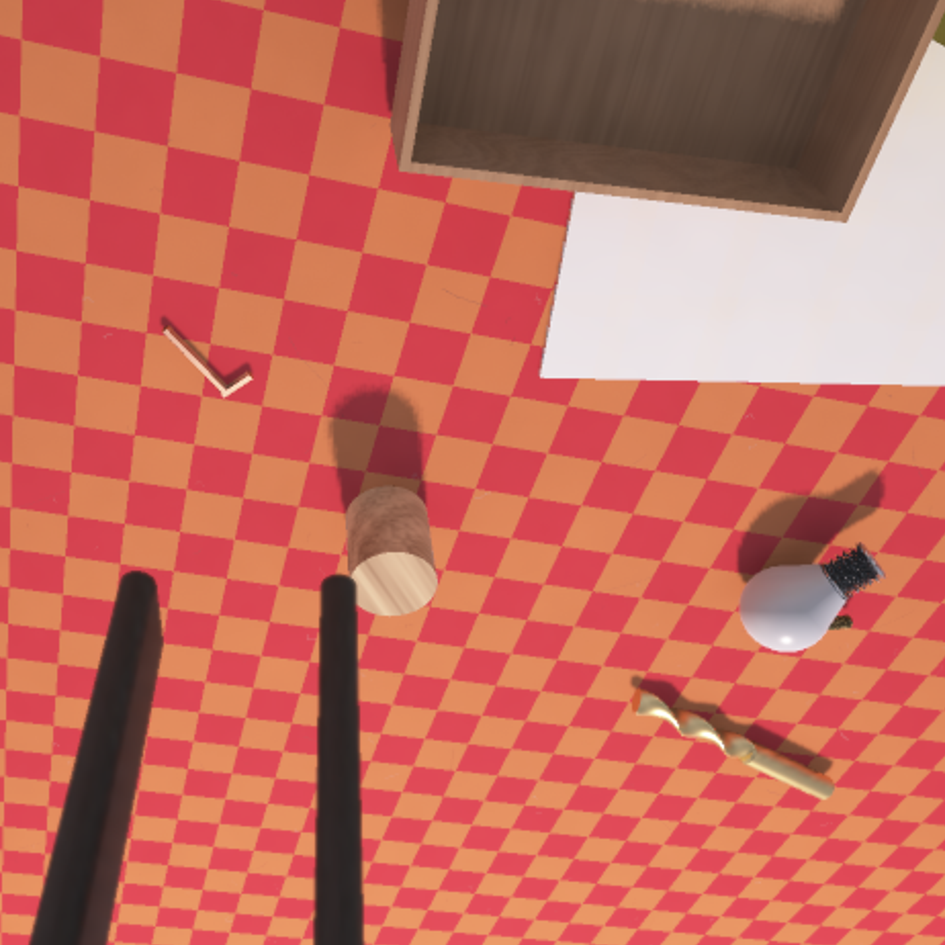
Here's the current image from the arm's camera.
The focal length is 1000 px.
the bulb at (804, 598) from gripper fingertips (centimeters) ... 32.2
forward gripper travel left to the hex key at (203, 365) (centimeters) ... 20.4
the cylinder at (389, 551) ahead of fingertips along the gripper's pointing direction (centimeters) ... 17.3
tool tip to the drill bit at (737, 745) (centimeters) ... 41.1
